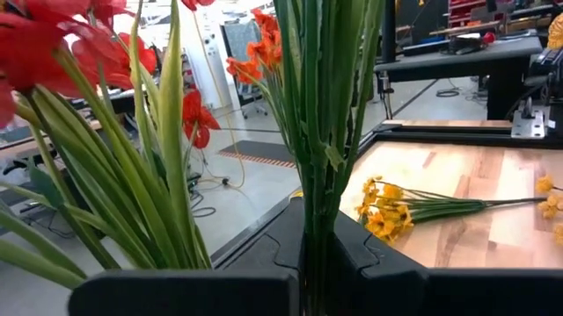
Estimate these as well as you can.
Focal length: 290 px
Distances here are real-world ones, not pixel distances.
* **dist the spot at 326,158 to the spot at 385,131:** 73.5 centimetres
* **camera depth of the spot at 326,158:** 7.7 centimetres
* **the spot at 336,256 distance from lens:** 7.1 centimetres
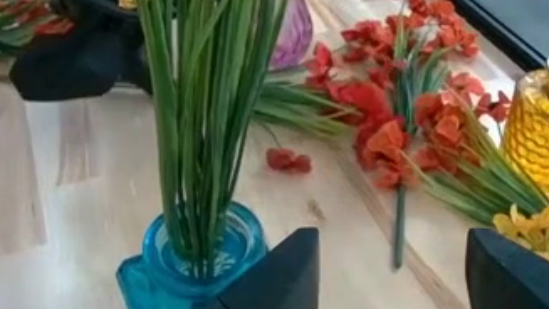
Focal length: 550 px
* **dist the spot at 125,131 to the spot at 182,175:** 26.8 centimetres
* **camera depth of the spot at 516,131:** 38.7 centimetres
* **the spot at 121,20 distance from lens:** 38.9 centimetres
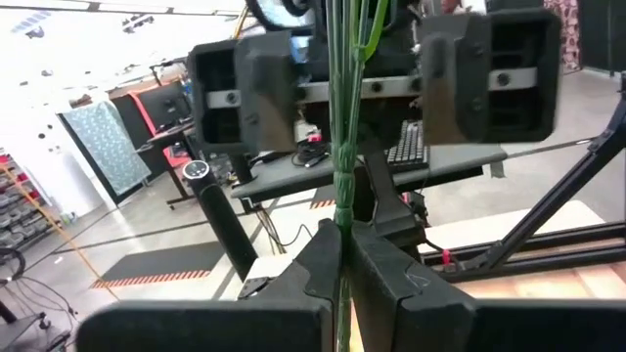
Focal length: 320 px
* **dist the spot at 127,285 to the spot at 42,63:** 364.2 centimetres
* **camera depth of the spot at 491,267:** 55.2 centimetres
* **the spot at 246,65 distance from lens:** 14.9 centimetres
